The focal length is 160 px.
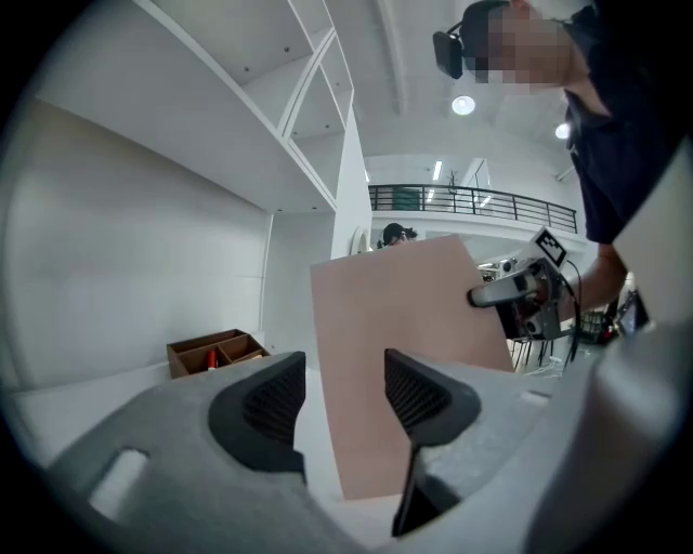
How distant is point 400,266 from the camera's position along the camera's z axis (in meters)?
0.206

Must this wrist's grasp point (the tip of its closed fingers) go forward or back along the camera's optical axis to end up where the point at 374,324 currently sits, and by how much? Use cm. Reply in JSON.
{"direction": "forward", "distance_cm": 7.1}

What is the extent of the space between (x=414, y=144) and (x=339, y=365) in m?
5.435

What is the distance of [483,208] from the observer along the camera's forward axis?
3.462m

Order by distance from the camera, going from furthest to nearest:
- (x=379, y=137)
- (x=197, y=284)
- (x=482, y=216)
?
(x=379, y=137)
(x=482, y=216)
(x=197, y=284)

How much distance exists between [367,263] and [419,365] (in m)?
0.146

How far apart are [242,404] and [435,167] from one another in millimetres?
5656

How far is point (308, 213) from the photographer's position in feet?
1.664

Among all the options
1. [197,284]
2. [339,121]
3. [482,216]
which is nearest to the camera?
[197,284]

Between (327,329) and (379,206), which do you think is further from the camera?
(379,206)

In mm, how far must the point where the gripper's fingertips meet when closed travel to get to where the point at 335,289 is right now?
103

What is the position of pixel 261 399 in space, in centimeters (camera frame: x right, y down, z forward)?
(-4.2, 6.3, 6.3)

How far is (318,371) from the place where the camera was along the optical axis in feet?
1.528

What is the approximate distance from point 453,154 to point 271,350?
575.5 cm

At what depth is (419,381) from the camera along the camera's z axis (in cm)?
7.4

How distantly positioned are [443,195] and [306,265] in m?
4.971

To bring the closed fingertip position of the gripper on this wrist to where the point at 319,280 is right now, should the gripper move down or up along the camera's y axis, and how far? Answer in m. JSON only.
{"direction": "up", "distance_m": 0.043}

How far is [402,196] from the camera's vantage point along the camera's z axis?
4230 mm

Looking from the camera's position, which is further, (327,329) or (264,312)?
(264,312)

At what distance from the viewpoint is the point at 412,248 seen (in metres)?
0.216

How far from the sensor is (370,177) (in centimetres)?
455.5

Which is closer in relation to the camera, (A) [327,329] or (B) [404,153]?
(A) [327,329]

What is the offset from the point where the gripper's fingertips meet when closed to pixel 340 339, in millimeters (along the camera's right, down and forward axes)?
(-14, 23, 69)

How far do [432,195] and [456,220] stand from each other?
106.9 centimetres

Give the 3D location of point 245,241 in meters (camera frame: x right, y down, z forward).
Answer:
(-0.315, -0.098, 0.459)

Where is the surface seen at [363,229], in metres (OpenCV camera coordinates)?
(0.182, -0.460, 1.699)

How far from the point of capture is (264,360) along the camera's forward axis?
88mm
